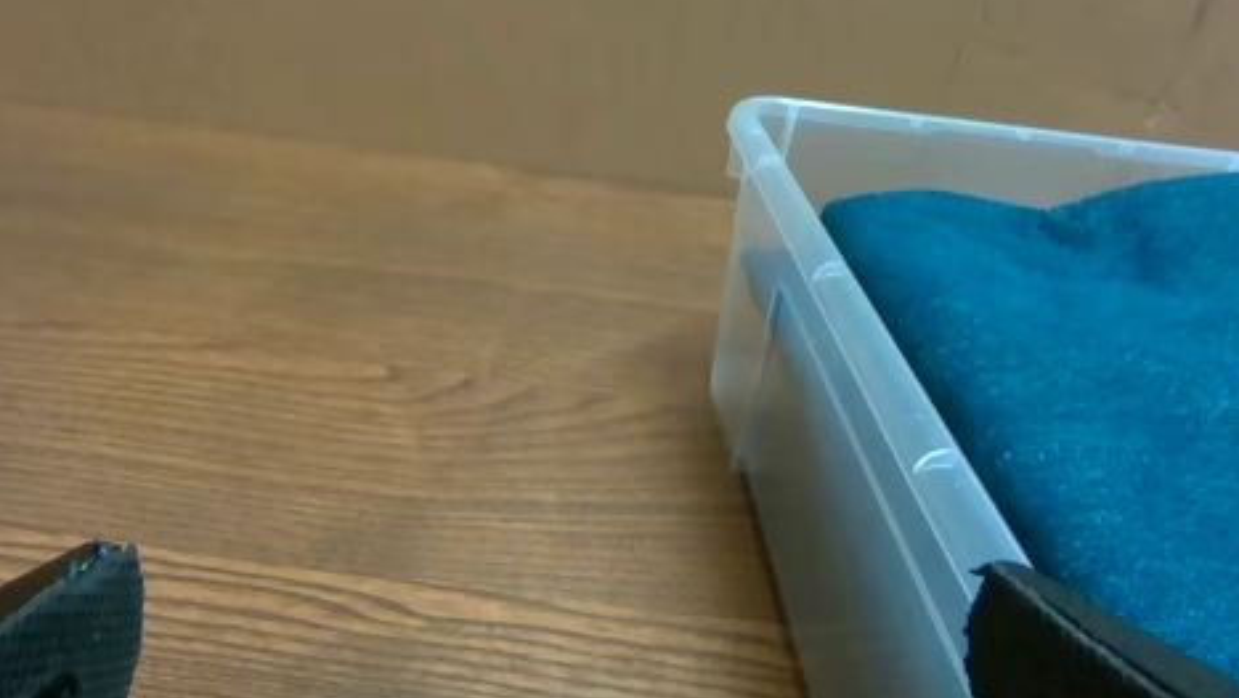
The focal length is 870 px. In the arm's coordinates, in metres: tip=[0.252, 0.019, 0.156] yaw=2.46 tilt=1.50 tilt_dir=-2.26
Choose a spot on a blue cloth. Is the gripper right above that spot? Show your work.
Blue cloth: at (1147, 380)
Where the gripper would land: below the image
Gap right in the image ≈ 0.168 m
Gap up in the image ≈ 0.123 m
Image right, in the arm's axes = (cos(yaw), sin(yaw)) = (cos(2.46), sin(2.46)) = (-0.777, 0.630)
Image up, in the arm's axes = (-sin(yaw), cos(yaw)) = (-0.630, -0.777)
Move = gap right × image right + gap up × image up = 0.168 × (-0.777, 0.630) + 0.123 × (-0.630, -0.777) = (-0.208, 0.010) m
New position = tip + move = (0.252, 0.019) + (-0.208, 0.010) = (0.044, 0.029) m
Length of the move = √((-0.208)² + 0.010²) = 0.208 m
Lined up (within 0.02 m)? 0.208 ≥ 0.02, so no
